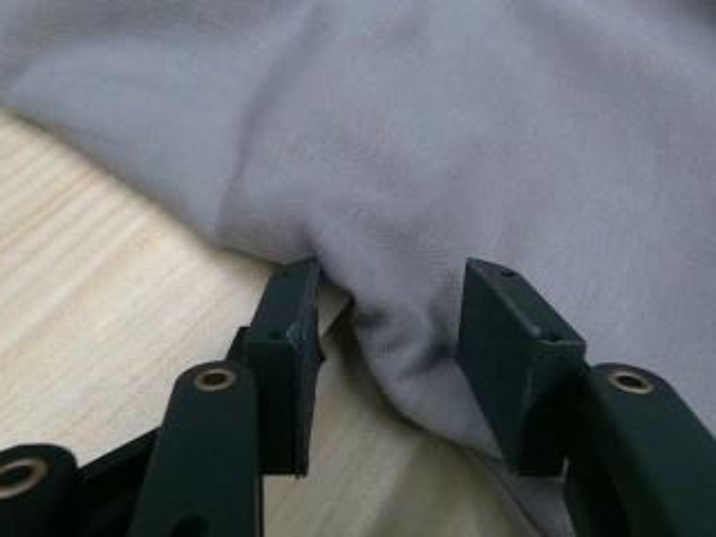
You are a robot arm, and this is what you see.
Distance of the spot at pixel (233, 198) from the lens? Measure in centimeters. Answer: 11.0 centimeters
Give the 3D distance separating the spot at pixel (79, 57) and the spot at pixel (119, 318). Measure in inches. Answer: 3.1 inches
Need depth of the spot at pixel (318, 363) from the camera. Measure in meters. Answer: 0.096 meters
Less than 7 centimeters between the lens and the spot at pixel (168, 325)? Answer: nope
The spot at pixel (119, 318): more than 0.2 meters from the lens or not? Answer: nope
